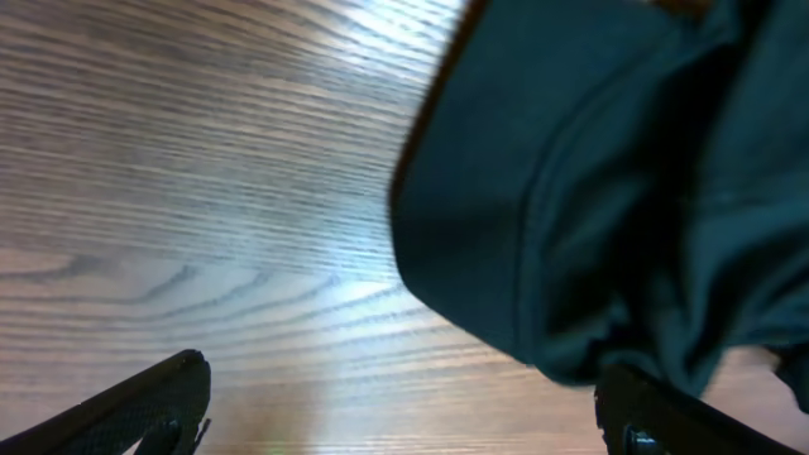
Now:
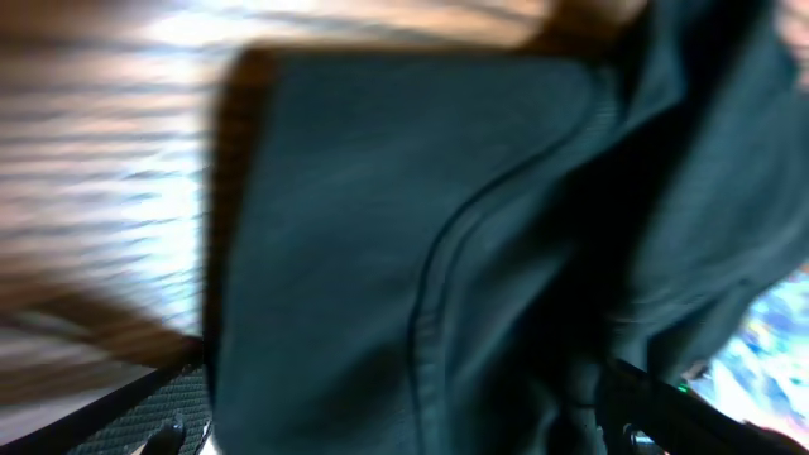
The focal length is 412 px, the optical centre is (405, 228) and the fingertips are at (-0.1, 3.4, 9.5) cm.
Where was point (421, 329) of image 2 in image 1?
[534, 194]
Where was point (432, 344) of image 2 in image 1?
[540, 208]
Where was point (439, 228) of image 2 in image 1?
[558, 118]
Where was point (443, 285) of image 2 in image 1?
[554, 166]
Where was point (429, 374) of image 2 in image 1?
[532, 227]
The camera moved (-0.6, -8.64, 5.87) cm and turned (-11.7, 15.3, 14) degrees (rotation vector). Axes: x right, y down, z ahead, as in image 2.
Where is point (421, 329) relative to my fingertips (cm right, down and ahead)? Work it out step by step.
Same point in image 1: (534, 194)
Lens distortion: small
Corrected for the turn = (534, 194) rotated by (11.7, -15.3, -14) degrees = (401, 93)
Disparity in y = 93 − 329 = -236 px
Pixels from centre = 93 − 228 = -135 px
Depth = (focal length × move down − pixels from centre × move ahead) / disparity = (412 × (-8.64) − (-135) × 5.87) / (-236) = (-3559.68 − (-792.45)) / (-236) = -2767.23 / (-236) = 11.7 cm
Right of the camera = (x − centre x) × depth / focal length = (421 − 405) × 11.7 / 412 = 0.5 cm
Down from the camera = (y − centre y) × depth / focal length = (329 − 228) × 11.7 / 412 = 2.9 cm
Offset = (right, down, depth) − fingertips = (0.5, 2.9, 11.7) − (-0.1, 3.4, 9.5) = (0.6, -0.5, 2.2) cm
Between the fingers? no
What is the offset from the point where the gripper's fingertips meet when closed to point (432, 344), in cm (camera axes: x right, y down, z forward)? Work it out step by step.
Same point in image 1: (540, 208)
Lens distortion: small
Corrected for the turn = (540, 208) rotated by (11.7, -15.3, -14) degrees = (410, 106)
Disparity in y = 106 − 344 = -238 px
Pixels from centre = 106 − 228 = -122 px
Depth = (focal length × move down − pixels from centre × move ahead) / disparity = (412 × (-8.64) − (-122) × 5.87) / (-238) = (-3559.68 − (-716.14)) / (-238) = -2843.54 / (-238) = 11.9 cm
Right of the camera = (x − centre x) × depth / focal length = (432 − 405) × 11.9 / 412 = 0.8 cm
Down from the camera = (y − centre y) × depth / focal length = (344 − 228) × 11.9 / 412 = 3.4 cm
Offset = (right, down, depth) − fingertips = (0.8, 3.4, 11.9) − (-0.1, 3.4, 9.5) = (0.9, 0.0, 2.4) cm
Between the fingers? no
